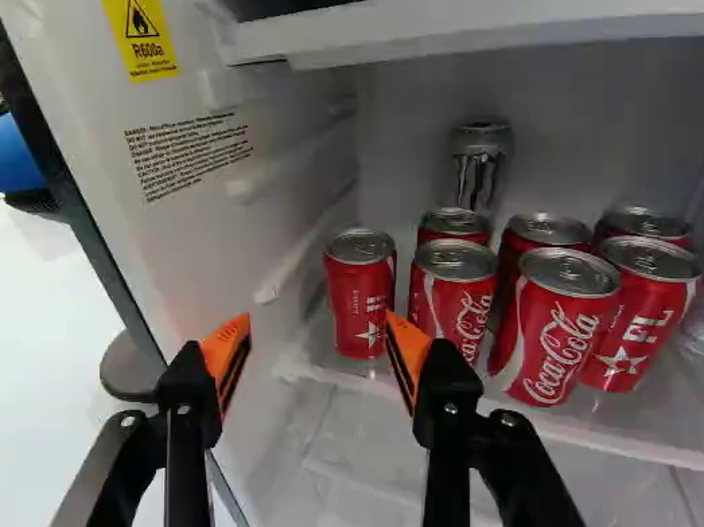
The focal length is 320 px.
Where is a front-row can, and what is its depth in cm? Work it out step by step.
Pixel: (454, 297)
Endpoints: (419, 292), (490, 306)
Span in the image = √((490 - 419)² + (306 - 292)²) = 72 px
Physical span ≈ 4.6 cm
Depth = focal length × physical span / span in the image = 320 × 4.6 / 72 = 20.4 cm
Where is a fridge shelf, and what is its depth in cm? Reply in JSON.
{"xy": [598, 438], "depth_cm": 21.1}
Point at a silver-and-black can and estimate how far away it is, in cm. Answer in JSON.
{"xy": [481, 161], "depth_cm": 32.5}
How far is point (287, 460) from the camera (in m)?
0.34
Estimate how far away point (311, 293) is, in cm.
33.0
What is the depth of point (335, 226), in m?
0.38
